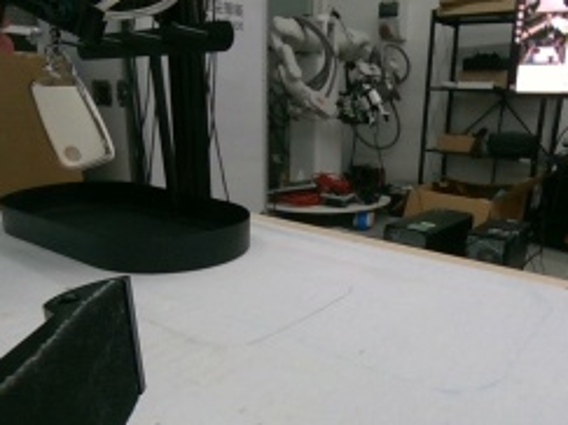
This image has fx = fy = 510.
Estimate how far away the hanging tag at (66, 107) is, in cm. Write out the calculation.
Real span ≈ 4.2 cm
Endpoints: (39, 120), (92, 96)
Span in the image = √((92 - 39)² + (120 - 96)²) = 58 px
Distance from the camera = focal length × real span / span in the image = 510 × 4.2 / 58 = 36.9 cm
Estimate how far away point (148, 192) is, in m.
0.599
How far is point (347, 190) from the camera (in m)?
3.105
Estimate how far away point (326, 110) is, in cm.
290.9
